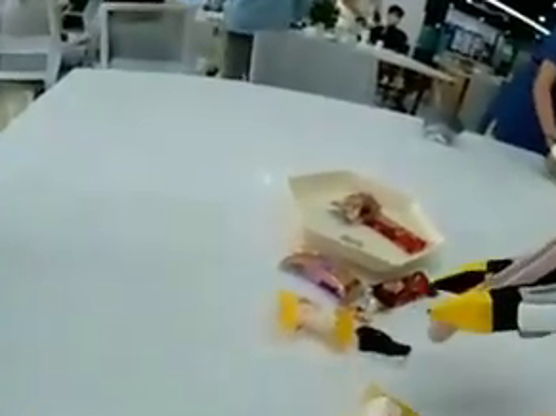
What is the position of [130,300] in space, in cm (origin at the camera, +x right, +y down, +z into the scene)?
(-13.1, 8.0, 33.6)

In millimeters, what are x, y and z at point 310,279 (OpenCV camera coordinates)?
(33, 74, 414)

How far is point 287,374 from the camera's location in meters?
0.303

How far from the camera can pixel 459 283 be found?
304 mm

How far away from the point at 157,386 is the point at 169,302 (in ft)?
0.295

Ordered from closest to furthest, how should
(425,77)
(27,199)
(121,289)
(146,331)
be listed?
1. (146,331)
2. (121,289)
3. (27,199)
4. (425,77)

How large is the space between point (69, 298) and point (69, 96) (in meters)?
0.608

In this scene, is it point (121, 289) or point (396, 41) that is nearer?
point (121, 289)

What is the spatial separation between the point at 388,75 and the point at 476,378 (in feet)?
15.323

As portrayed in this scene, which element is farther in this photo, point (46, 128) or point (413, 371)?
point (46, 128)

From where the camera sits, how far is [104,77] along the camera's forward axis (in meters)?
0.926

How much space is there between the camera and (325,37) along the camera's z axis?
3063 millimetres

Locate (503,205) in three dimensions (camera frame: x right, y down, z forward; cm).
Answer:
(46.9, -1.4, 75.5)

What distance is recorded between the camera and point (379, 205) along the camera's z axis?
22.02 inches

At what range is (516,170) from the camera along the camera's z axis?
1.036 metres

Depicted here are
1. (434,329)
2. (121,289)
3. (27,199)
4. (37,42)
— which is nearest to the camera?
(434,329)

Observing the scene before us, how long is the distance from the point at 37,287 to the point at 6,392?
11.5 cm

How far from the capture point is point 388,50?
367.4 centimetres

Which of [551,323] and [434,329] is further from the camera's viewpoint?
[434,329]

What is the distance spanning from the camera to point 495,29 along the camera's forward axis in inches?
198.63

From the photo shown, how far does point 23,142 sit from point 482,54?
6049mm

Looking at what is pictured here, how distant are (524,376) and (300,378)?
24.6cm

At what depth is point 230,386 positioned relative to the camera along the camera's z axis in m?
0.283
